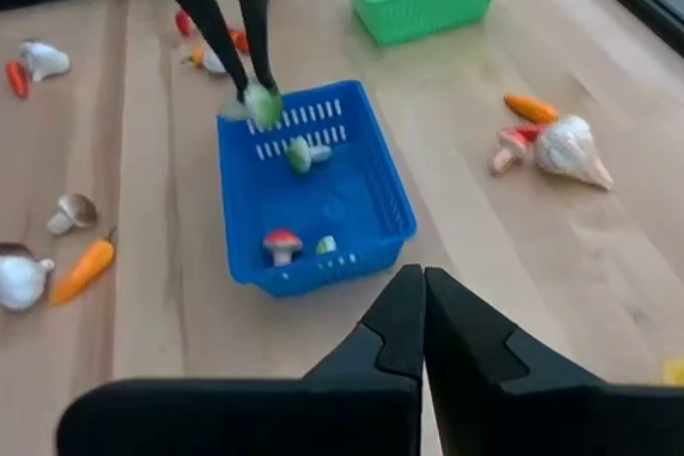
[request] Which side of the small red-capped mushroom seen at <283, 244> is the midpoint between the small red-capped mushroom seen at <283, 244> and the orange carrot seen at <529, 109>, left or right?
[reply] right
[request] Turn this photo upside down. Is the small red-capped mushroom seen at <283, 244> then to the right or left of the gripper?
[reply] right
[request] If a horizontal line sweeps down the photo from its top edge, which would it touch first, the small red-capped mushroom seen at <283, 244> or the orange carrot seen at <529, 109>?
[reply] the orange carrot
[request] To get the orange carrot seen at <529, 109> centred in the shot as soon as possible, should the camera turn left or right?
[reply] right
